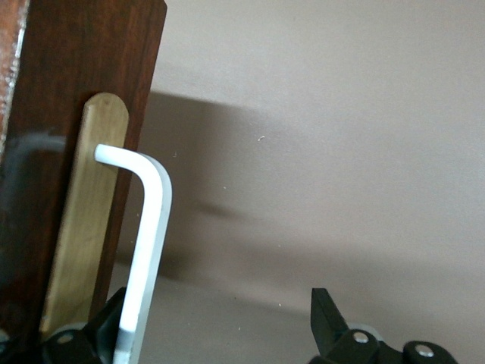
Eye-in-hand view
In a straight line, how far is the handle at [148, 227] from the fingertips, in inches? Just the number. -> 3.0
